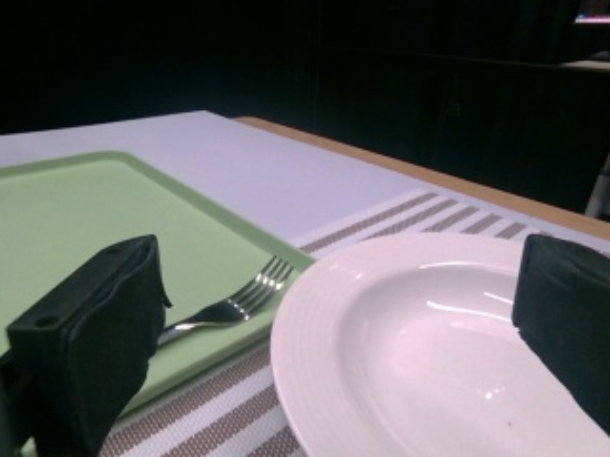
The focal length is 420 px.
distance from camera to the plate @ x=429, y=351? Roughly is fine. 22 centimetres
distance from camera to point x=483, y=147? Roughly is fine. 204 centimetres
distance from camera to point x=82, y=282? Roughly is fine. 7 centimetres
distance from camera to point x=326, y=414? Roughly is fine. 15 centimetres
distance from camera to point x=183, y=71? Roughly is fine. 95 centimetres
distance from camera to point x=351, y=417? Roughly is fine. 15 centimetres
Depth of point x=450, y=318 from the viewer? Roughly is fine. 24 centimetres
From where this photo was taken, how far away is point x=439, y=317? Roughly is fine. 24 centimetres
